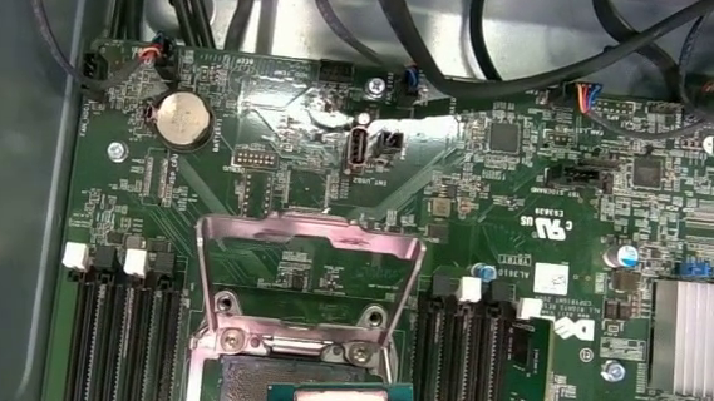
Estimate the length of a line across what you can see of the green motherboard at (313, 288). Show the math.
Actual size ≈ 22.5 cm
Opposite edges: (58, 288), (654, 288)
Size in the image = 654 − 58 = 596 px
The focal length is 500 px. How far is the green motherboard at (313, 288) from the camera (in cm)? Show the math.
Depth = focal length × actual size / size in the image = 500 × 22.5 / 596 = 18.9 cm
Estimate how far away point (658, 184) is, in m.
0.193
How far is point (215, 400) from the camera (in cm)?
18.1
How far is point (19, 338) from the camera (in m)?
0.167
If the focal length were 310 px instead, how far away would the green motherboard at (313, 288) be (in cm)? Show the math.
Depth = focal length × actual size / size in the image = 310 × 22.5 / 596 = 11.7 cm
